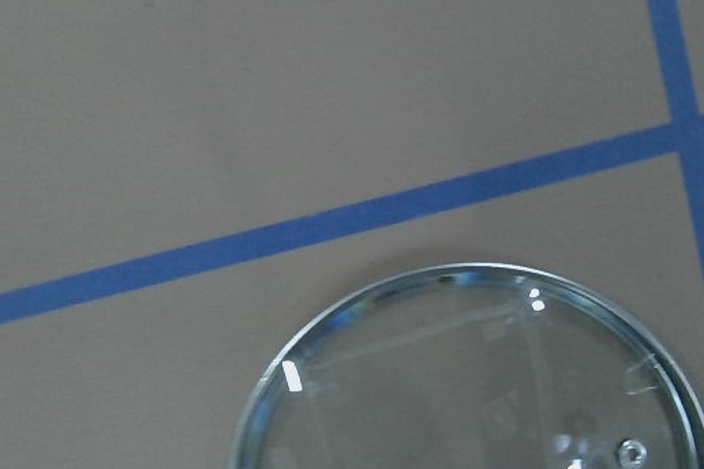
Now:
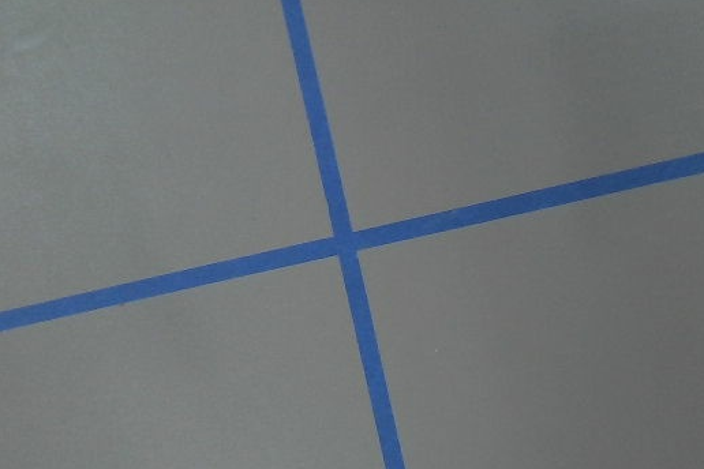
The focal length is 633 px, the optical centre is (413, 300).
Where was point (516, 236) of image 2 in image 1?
out of view
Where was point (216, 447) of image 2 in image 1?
out of view
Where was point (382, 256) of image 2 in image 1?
out of view
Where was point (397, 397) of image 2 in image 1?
out of view
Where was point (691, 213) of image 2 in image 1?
[91, 353]
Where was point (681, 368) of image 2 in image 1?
out of view
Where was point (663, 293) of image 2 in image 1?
[64, 466]
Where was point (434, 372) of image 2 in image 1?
out of view
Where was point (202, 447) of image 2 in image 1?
out of view
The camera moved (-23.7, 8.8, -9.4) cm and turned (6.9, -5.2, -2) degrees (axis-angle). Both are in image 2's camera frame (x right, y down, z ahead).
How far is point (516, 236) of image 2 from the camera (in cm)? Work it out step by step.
Match in image 1: out of view, so can't triangulate
Estimated depth ≈ 32.9 cm
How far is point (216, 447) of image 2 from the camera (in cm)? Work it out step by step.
Match in image 1: out of view, so can't triangulate
Estimated depth ≈ 33.9 cm
